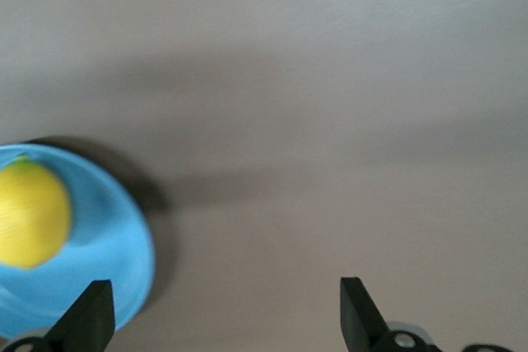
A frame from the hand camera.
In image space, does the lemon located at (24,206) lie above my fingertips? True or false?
True.
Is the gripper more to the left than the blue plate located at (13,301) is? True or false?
false
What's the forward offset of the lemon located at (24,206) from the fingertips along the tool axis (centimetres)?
The lemon located at (24,206) is 13.1 centimetres ahead.
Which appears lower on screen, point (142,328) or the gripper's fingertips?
Point (142,328) is lower in the 2D image.
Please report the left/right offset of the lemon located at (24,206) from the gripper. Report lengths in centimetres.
Maybe 16.4 centimetres left.
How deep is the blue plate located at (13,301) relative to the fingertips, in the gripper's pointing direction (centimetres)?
I'd say 19.4 centimetres.
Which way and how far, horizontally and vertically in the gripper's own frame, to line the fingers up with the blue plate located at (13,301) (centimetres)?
Move the gripper 21.9 centimetres left and 11.6 centimetres down.
